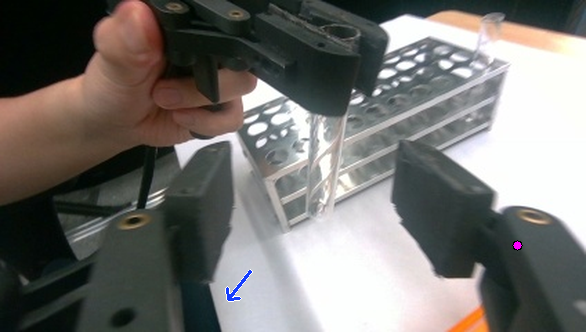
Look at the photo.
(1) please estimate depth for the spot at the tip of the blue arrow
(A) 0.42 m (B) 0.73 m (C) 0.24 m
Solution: (C)
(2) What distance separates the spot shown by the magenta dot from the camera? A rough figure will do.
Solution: 0.06 m
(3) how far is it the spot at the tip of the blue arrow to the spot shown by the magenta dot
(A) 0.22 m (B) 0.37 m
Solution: (A)
